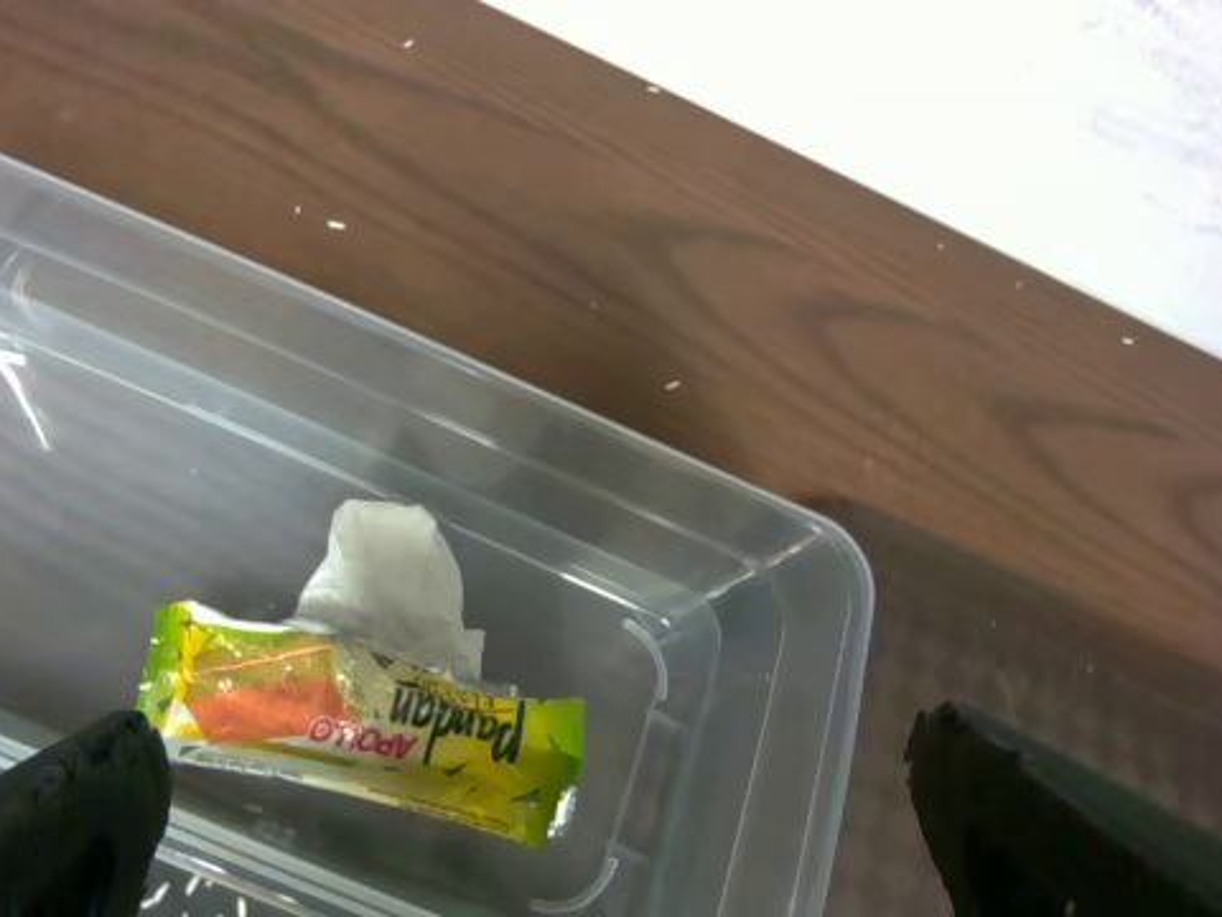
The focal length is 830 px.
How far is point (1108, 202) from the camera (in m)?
0.41
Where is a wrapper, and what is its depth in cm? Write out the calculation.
Location: (268, 699)
Edges: (146, 672), (577, 774)
Size in the image = √((577 − 146)² + (774 − 672)²) = 443 px
Physical size ≈ 13.6 cm
Depth = focal length × physical size / size in the image = 830 × 13.6 / 443 = 25.5 cm
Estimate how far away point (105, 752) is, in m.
0.08
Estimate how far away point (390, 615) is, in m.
0.27
